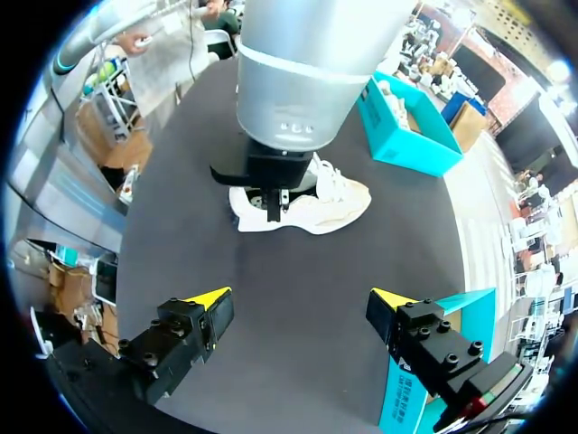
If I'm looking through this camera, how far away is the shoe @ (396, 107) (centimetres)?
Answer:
Around 48.3 centimetres.
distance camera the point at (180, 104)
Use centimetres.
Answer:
About 46.6 centimetres.
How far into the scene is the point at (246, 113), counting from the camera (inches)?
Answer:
The depth is 4.8 inches.
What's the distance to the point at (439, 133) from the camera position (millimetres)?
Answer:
That's 511 millimetres.
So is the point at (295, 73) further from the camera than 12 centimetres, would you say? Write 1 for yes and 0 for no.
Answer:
0
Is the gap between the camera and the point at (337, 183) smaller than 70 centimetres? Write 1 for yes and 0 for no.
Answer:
1
